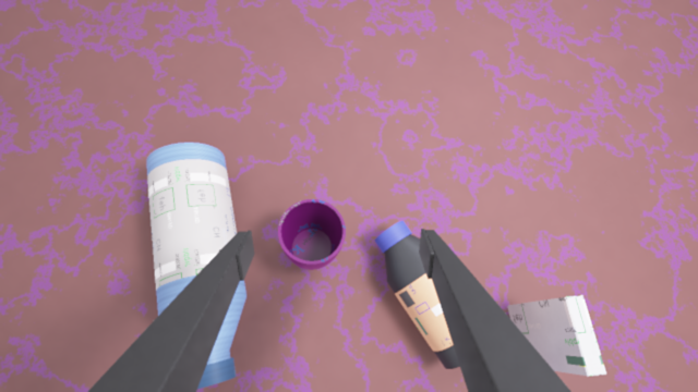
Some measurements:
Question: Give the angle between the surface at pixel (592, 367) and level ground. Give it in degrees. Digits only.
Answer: 2

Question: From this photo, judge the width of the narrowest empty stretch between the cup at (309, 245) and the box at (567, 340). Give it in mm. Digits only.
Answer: 157

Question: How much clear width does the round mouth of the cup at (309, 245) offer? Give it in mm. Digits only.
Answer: 46

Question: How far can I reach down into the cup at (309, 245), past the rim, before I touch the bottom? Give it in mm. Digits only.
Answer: 56

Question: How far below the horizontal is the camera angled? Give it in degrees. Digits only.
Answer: 68

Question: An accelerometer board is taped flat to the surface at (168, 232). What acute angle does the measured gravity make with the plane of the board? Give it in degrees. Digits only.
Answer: 68

